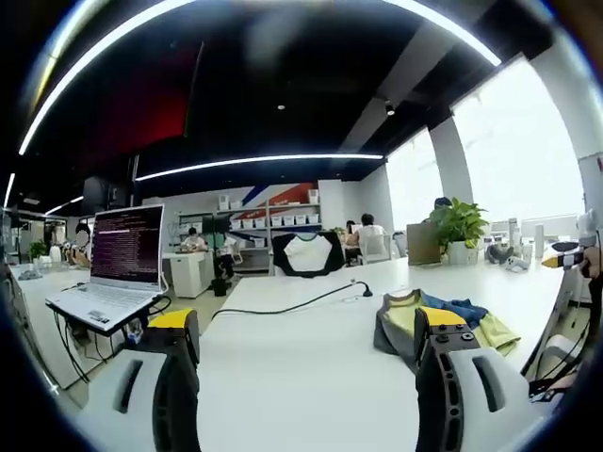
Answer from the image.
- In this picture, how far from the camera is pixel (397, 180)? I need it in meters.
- Approximately 4.094 m
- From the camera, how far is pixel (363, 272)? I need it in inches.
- Approximately 42.9 in
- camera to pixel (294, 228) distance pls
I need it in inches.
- Approximately 207.9 in
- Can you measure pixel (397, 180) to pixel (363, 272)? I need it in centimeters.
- Approximately 367.2 cm
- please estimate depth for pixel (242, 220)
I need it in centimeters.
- Approximately 525.4 cm
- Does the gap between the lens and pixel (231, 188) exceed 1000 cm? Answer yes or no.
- No
